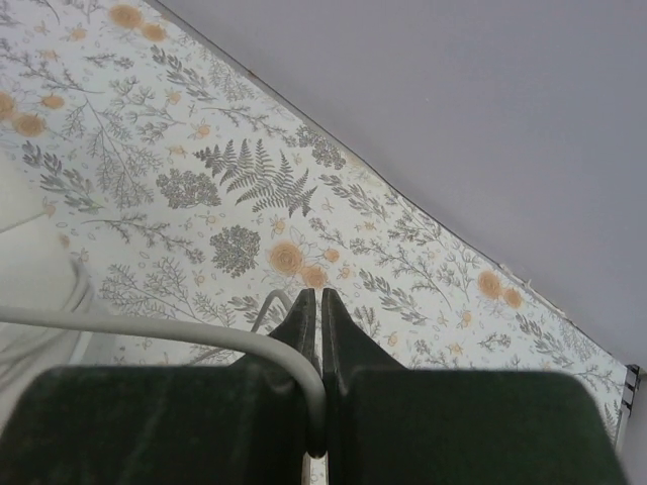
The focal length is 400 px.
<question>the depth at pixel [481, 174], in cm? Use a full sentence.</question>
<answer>The estimated depth of pixel [481, 174] from the camera is 49.1 cm.</answer>
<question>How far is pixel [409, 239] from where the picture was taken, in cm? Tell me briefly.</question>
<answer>The camera sees pixel [409, 239] at a depth of 53.9 cm.</answer>
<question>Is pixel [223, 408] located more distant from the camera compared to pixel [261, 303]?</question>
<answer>No</answer>
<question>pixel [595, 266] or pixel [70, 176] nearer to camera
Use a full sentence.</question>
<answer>When pixel [595, 266] and pixel [70, 176] are compared by distance to the camera, the closer is pixel [70, 176].</answer>
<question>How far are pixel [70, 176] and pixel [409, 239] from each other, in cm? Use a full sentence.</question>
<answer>The real-world distance between pixel [70, 176] and pixel [409, 239] is approximately 41.4 cm.</answer>
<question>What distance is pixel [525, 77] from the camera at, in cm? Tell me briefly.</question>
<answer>Looking through the camera, pixel [525, 77] is about 38.3 cm away.</answer>
